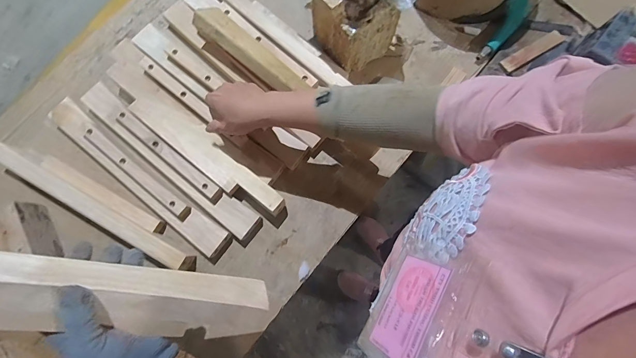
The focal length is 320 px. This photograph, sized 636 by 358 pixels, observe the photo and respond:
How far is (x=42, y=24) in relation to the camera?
1.622m

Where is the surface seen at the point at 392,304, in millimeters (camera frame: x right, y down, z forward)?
(61, 102, 260)

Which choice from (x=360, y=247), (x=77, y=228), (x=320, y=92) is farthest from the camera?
(x=360, y=247)

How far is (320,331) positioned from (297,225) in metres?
0.922

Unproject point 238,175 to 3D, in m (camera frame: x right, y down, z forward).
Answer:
(-0.126, -0.005, 0.506)

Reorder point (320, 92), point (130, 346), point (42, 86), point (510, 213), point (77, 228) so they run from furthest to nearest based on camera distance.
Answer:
point (42, 86) > point (77, 228) > point (320, 92) > point (130, 346) > point (510, 213)

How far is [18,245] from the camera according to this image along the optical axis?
1.574ft

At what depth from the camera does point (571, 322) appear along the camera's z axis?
0.162 meters

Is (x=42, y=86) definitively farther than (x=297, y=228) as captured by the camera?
Yes

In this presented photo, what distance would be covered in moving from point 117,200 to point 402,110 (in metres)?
0.467

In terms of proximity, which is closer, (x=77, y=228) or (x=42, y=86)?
(x=77, y=228)

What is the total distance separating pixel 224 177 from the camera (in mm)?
506

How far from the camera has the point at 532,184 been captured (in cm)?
21.6

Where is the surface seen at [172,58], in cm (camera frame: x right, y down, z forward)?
(-25.2, -20.8, 55.1)

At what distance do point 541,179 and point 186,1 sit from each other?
0.646 m

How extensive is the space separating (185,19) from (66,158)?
1.043ft

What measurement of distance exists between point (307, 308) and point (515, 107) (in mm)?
1222

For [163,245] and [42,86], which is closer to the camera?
[163,245]

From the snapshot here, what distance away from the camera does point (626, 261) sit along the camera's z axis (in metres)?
0.155

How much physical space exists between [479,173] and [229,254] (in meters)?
0.408

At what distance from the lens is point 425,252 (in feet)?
0.876

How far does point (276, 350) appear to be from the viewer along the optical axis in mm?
1268

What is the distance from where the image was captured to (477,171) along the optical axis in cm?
25.7
